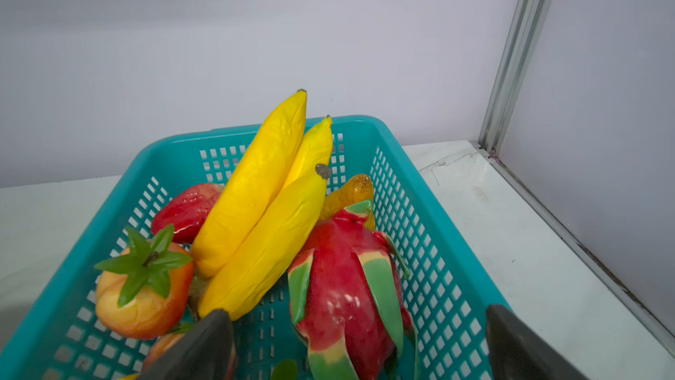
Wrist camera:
<question>camera image wise should i go up or down to be aiming at the teal basket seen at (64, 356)</question>
<answer>down</answer>
<question>I want to know the distance between the gripper fingertips and the yellow-green fruit seen at (254, 183). I need it in centimetres. No need to be exact.</question>
<answer>13 cm</answer>
<question>Checking: how far is the teal basket from my camera right now? I need it in centimetres. No need to be exact.</question>
<answer>15 cm</answer>
